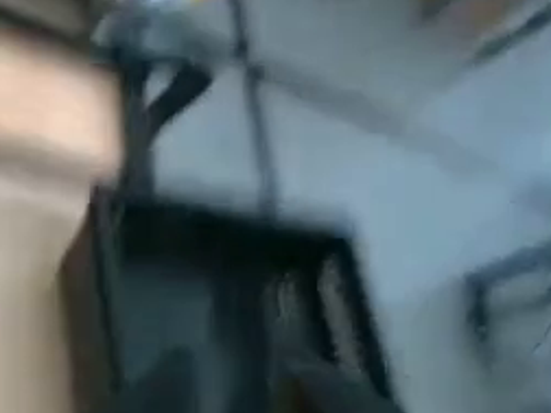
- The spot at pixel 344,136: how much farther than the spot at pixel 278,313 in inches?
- 92 inches
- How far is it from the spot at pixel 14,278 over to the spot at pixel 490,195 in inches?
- 131 inches
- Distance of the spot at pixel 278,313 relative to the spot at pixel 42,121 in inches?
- 10 inches
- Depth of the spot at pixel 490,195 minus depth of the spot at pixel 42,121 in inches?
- 114 inches
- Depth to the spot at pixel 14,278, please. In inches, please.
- 11 inches
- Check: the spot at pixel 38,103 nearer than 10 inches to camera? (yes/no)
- no
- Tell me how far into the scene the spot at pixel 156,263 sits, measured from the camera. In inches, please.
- 12 inches
